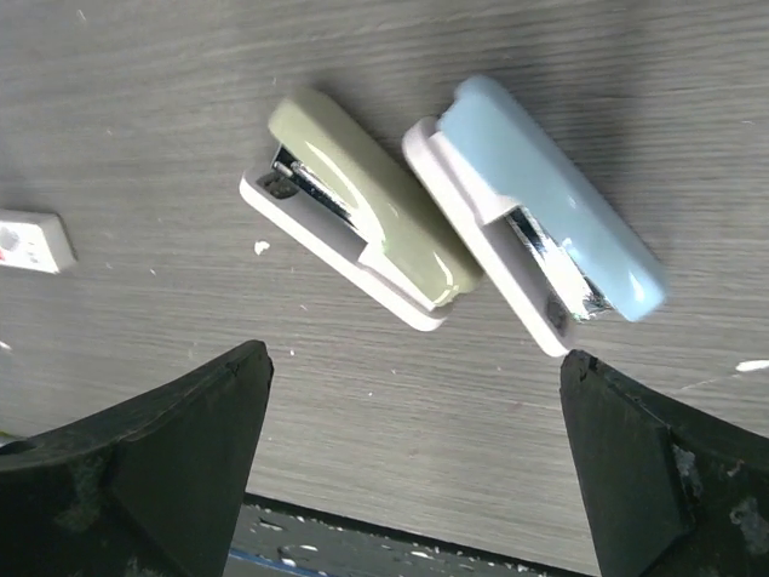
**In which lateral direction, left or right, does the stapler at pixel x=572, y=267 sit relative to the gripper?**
right

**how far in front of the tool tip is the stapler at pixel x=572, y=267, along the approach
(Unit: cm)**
4.5cm

